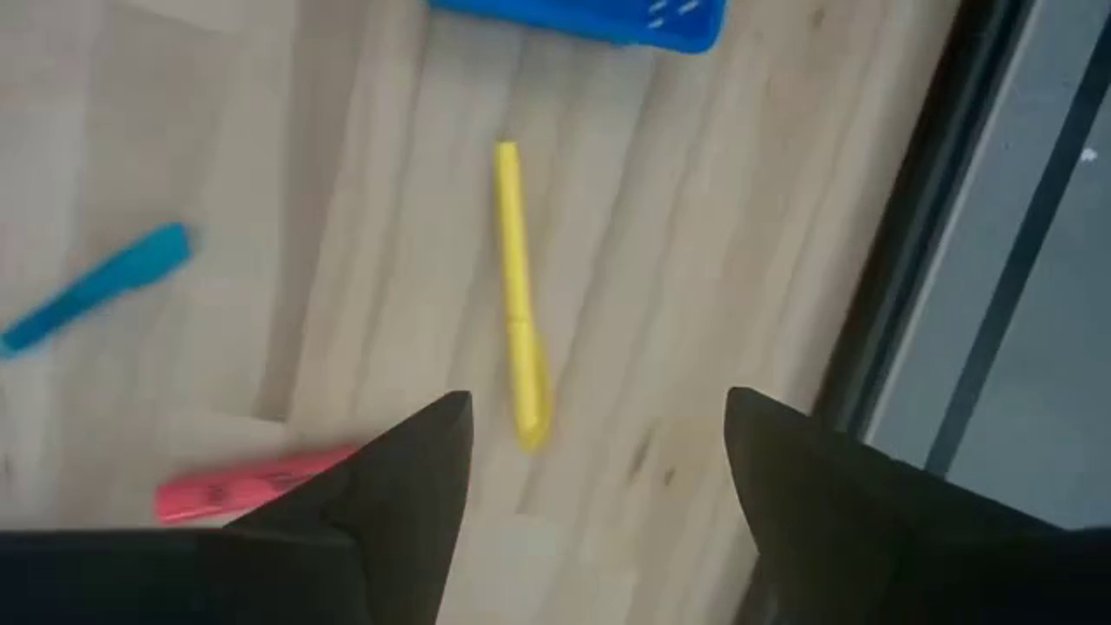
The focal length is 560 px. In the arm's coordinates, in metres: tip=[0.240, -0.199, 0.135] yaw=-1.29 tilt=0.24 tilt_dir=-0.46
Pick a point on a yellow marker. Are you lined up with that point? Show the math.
Yellow marker: pixel (526, 349)
Where the gripper would land: (521, 300)
Gap right in the picture ~ 0.002 m
Gap up in the picture ~ -0.022 m
Picture right, in the arm's axes = (cos(yaw), sin(yaw)) = (cos(-1.29), sin(-1.29)) = (0.277, -0.961)
Picture up, in the arm's axes = (-sin(yaw), cos(yaw)) = (0.961, 0.277)
Move = gap right * picture right + gap up * picture up = 0.002 * (0.277, -0.961) + (-0.022) * (0.961, 0.277) = (-0.021, -0.008) m
Goal = tip + move = (0.240, -0.199) + (-0.021, -0.008) = (0.219, -0.207) m
Length of the move = sqrt((-0.021)**2 + (-0.008)**2) = 0.022 m
Lined up (within 0.02 m)? 0.022 >= 0.02, so no
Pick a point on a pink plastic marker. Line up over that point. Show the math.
Pink plastic marker: pixel (198, 495)
Where the gripper would land: (521, 300)
Gap right in the picture ~ -0.139 m
Gap up in the picture ~ -0.081 m
Picture right, in the arm's axes = (cos(yaw), sin(yaw)) = (cos(-1.29), sin(-1.29)) = (0.277, -0.961)
Picture up, in the arm's axes = (-sin(yaw), cos(yaw)) = (0.961, 0.277)
Move = gap right * picture right + gap up * picture up = -0.139 * (0.277, -0.961) + (-0.081) * (0.961, 0.277) = (-0.116, 0.111) m
Goal = tip + move = (0.240, -0.199) + (-0.116, 0.111) = (0.124, -0.088) m
Length of the move = sqrt((-0.116)**2 + 0.111**2) = 0.161 m
Lined up already (within 0.02 m)? 0.161 >= 0.02, so no
